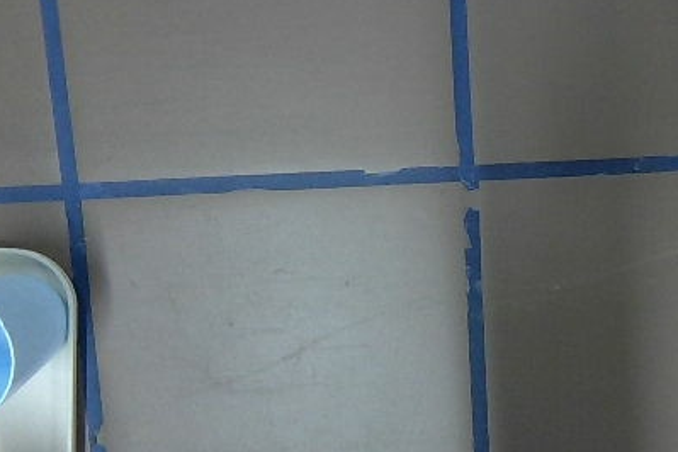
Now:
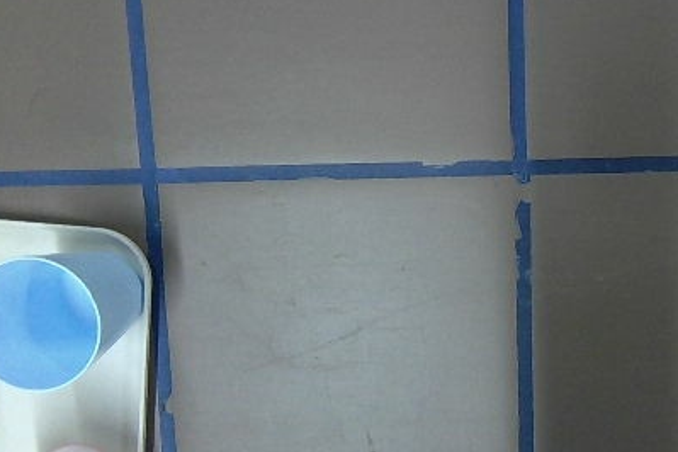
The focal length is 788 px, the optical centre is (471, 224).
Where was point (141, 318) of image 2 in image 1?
[66, 345]
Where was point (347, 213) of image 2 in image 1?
[285, 226]
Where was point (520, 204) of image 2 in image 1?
[469, 212]
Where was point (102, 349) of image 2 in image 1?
[19, 380]
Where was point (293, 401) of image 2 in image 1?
[233, 428]
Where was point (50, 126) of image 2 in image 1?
out of view
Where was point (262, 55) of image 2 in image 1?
[189, 60]
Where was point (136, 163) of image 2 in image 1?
[57, 179]
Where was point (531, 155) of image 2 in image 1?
[477, 160]
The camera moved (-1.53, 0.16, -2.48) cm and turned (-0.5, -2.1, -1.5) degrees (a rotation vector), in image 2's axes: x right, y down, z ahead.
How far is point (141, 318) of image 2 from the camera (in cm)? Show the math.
In image 1: (66, 345)
Lens distortion: small
Corrected for the turn = (66, 345) rotated by (0.5, 2.1, 1.5) degrees = (99, 326)
Shift in x = 99 - 141 = -42 px
Pixels from centre = 99 - 471 = -372 px
Depth = (focal length * move right - pixels from centre * move ahead) / shift = (788 * (-1.53) - (-372) * (-2.48)) / (-42) = (-1205.64 - 922.56) / (-42) = -2128.2 / (-42) = 50.7 cm
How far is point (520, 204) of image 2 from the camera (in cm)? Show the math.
In image 1: (469, 212)
Lens distortion: small
Corrected for the turn = (469, 212) rotated by (0.5, 2.1, 1.5) degrees = (498, 205)
Shift in x = 498 - 520 = -22 px
Pixels from centre = 498 - 471 = 27 px
Depth = (focal length * move right - pixels from centre * move ahead) / shift = (788 * (-1.53) - 27 * (-2.48)) / (-22) = (-1205.64 - (-66.96)) / (-22) = -1138.68 / (-22) = 51.8 cm
